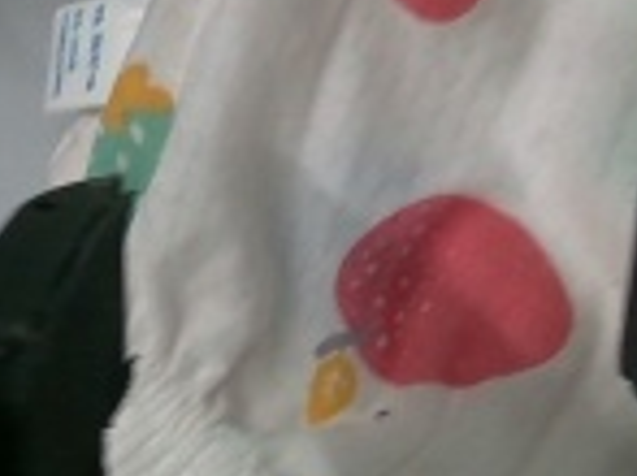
Query: How far does the camera sit from the spot at pixel x=288, y=447?
Result: About 13.0 cm.
Query: What distance separates the spot at pixel x=448, y=374 from the camera?
Result: Approximately 12.9 cm.
Query: Range to the spot at pixel x=162, y=188?
Result: 13.5 cm.
Query: Is it more than 6 cm from the camera to the spot at pixel x=331, y=473? Yes or no?
Result: Yes
Query: depth of the spot at pixel x=205, y=287
Result: I'd say 13.4 cm.
Query: distance from camera to the spot at pixel x=292, y=144?
Result: That's 13.9 cm.
Query: Give the 3D distance separating the spot at pixel x=292, y=144 and the spot at pixel x=162, y=188.
Result: Straight line: 2.0 cm.
Query: Distance of the spot at pixel x=205, y=339 from the lens?
Result: It's roughly 13.3 cm from the lens.
